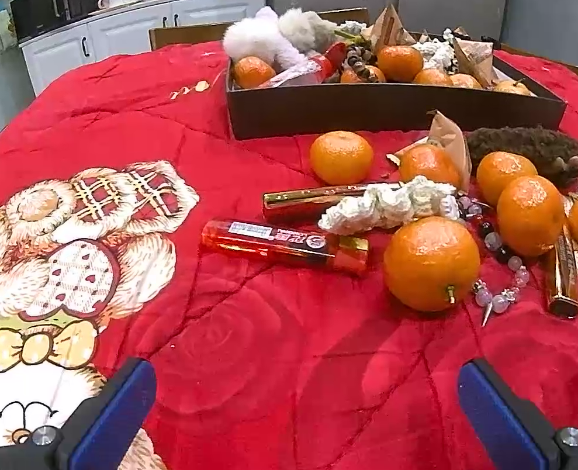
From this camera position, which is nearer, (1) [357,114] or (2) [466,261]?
(2) [466,261]

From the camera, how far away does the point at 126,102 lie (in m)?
0.34

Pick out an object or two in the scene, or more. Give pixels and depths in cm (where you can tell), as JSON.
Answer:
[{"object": "bead bracelet", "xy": [502, 287]}, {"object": "dark tray", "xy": [394, 109], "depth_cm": 25.2}]

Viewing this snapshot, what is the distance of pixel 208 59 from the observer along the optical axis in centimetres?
42.7

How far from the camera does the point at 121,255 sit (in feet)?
0.58

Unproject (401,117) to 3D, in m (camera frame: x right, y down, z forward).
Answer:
(0.086, -0.092, 0.258)

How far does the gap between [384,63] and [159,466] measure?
0.31 metres

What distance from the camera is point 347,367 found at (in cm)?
12.9

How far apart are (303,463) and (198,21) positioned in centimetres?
174.7

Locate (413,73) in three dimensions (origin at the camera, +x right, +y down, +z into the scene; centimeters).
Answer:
(10.2, -13.7, 26.6)

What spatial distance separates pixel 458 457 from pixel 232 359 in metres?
0.09

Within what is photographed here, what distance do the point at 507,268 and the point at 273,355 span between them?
0.13 m

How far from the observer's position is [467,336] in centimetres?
13.5

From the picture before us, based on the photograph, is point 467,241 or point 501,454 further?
point 467,241

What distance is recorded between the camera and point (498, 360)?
4.88 inches

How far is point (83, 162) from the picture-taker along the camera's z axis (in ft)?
0.83

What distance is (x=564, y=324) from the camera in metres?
0.13
